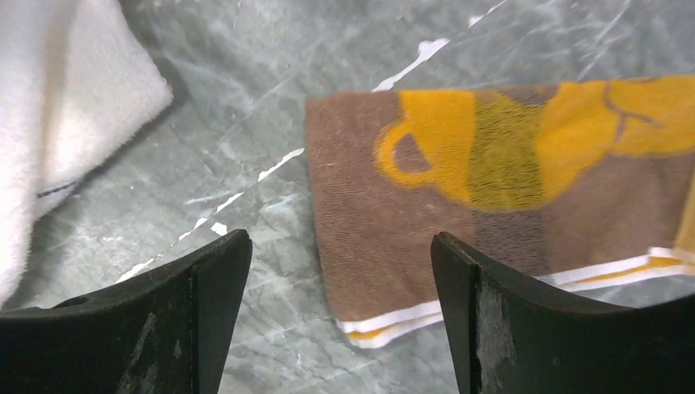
Input: Does the towel seen at (85, 88) lie on the left-hand or right-hand side of the gripper?
Output: left
Input: How much more must the gripper move forward for its fingers to be level with the towel seen at (85, 88) in centimetres? A rough figure will do.
Output: ~6 centimetres
